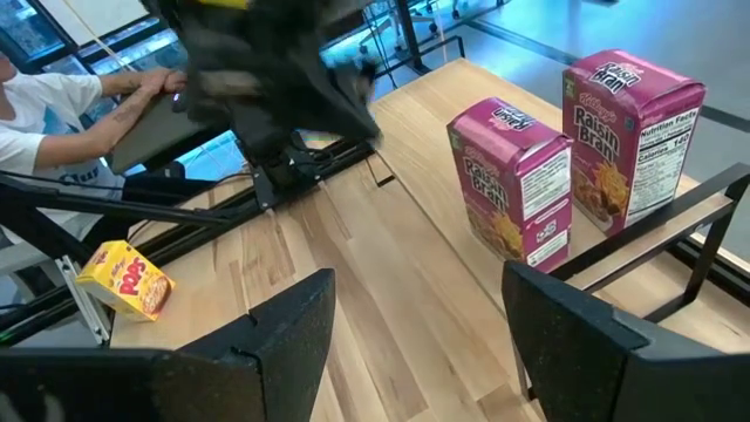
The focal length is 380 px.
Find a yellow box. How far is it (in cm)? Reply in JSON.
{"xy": [123, 280], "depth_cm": 56.3}
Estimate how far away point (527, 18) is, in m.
2.83
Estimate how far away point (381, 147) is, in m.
0.48
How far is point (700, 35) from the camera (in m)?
2.05
